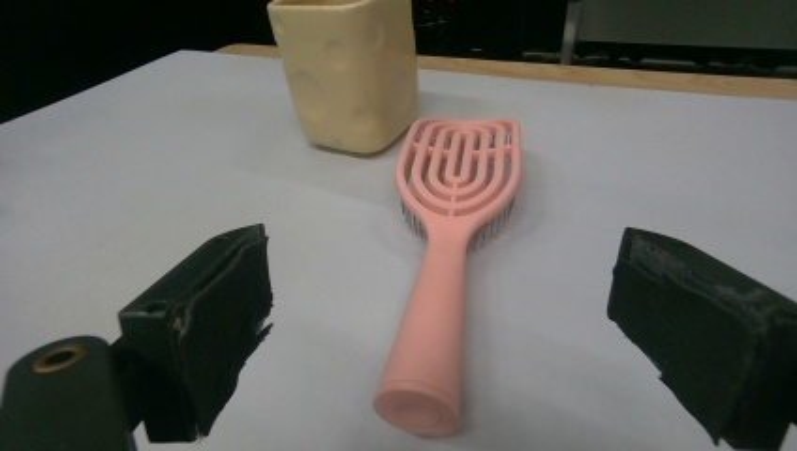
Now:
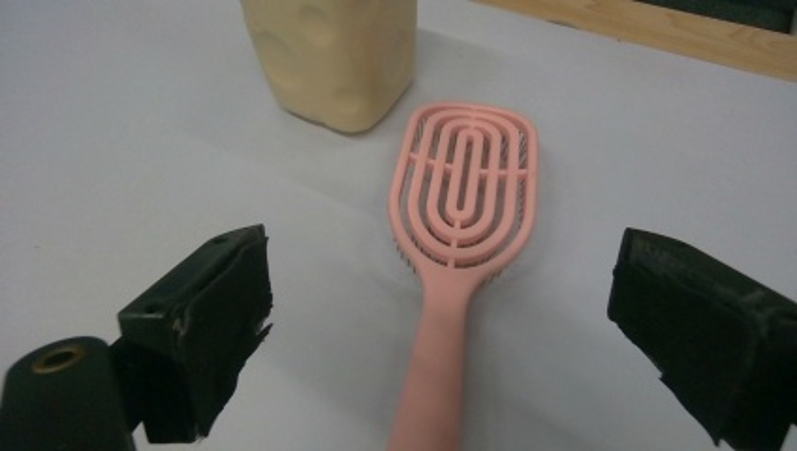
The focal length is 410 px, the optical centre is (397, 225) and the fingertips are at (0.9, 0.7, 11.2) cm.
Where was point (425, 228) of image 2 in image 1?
[428, 191]
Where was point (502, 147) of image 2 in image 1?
[491, 136]
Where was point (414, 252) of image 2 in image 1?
[420, 208]
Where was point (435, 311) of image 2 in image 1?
[438, 247]
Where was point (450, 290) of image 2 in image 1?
[451, 232]
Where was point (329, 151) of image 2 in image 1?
[348, 168]
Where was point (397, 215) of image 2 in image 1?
[403, 182]
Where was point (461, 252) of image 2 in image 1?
[459, 204]
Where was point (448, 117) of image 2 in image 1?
[445, 125]
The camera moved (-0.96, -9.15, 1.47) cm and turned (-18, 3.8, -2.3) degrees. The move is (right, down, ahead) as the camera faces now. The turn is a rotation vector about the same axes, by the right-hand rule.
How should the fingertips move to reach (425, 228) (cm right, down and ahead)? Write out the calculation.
In image 1: (428, 191)
Lens distortion: small
Without the rotation = (428, 191) rotated by (18, -3.8, 2.3) degrees = (406, 54)
Disparity in y = 54 − 228 = -174 px
Pixels from centre = 54 − 225 = -171 px
Depth = (focal length × move down − pixels from centre × move ahead) / disparity = (410 × (-9.15) − (-171) × 1.47) / (-174) = (-3751.5 − (-251.37)) / (-174) = -3500.13 / (-174) = 20.1 cm
Right of the camera = (x − centre x) × depth / focal length = (425 − 397) × 20.1 / 410 = 1.4 cm
Down from the camera = (y − centre y) × depth / focal length = (228 − 225) × 20.1 / 410 = 0.1 cm
Offset = (right, down, depth) − fingertips = (1.4, 0.1, 20.1) − (0.9, 0.7, 11.2) = (0.5, -0.6, 8.9) cm
Is that point where the fingertips would close? no
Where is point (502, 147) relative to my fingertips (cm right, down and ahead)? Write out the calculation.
In image 1: (491, 136)
Lens distortion: small
Without the rotation = (491, 136) rotated by (18, -3.8, 2.3) degrees = (479, -8)
Disparity in y = -8 − 147 = -155 px
Pixels from centre = -8 − 225 = -233 px
Depth = (focal length × move down − pixels from centre × move ahead) / disparity = (410 × (-9.15) − (-233) × 1.47) / (-155) = (-3751.5 − (-342.51)) / (-155) = -3408.99 / (-155) = 22.0 cm
Right of the camera = (x − centre x) × depth / focal length = (502 − 397) × 22.0 / 410 = 5.6 cm
Down from the camera = (y − centre y) × depth / focal length = (147 − 225) × 22.0 / 410 = -4.2 cm
Offset = (right, down, depth) − fingertips = (5.6, -4.2, 22.0) − (0.9, 0.7, 11.2) = (4.7, -4.9, 10.8) cm
Is that point where the fingertips would close? no
